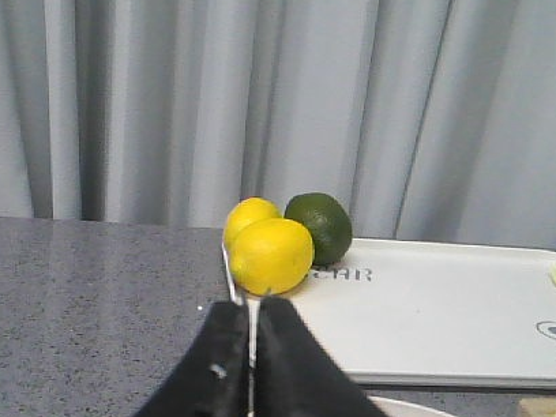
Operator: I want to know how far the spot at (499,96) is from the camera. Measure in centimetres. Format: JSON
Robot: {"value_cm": 79.5}
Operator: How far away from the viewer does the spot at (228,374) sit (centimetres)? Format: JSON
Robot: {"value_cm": 9.3}
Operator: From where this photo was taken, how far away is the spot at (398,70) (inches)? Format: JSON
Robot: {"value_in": 28.8}
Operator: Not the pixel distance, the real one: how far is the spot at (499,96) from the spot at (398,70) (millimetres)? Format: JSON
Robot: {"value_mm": 144}
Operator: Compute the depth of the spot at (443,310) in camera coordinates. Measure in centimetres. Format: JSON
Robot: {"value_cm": 59.3}
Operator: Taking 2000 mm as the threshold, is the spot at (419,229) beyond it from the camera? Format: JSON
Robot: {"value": false}
